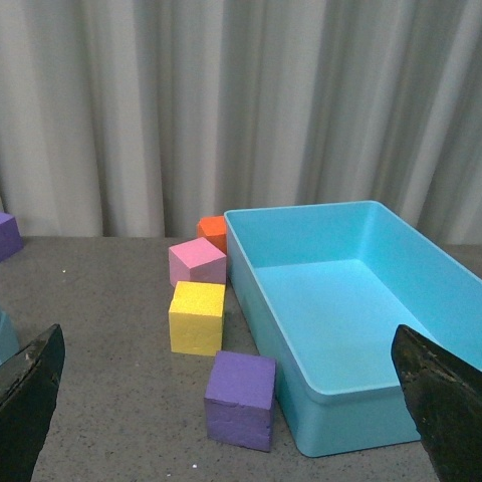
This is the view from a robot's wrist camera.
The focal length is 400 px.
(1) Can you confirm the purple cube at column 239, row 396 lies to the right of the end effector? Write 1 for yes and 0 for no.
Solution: 1
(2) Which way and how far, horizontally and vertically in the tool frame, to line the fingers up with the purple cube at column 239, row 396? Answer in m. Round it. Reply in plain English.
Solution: It's 0.04 m to the right and 0.22 m down in the gripper's frame.
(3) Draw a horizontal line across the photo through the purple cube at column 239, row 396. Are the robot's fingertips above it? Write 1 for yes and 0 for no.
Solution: 1.
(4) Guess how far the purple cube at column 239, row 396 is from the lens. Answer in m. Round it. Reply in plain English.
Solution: Around 0.35 m.
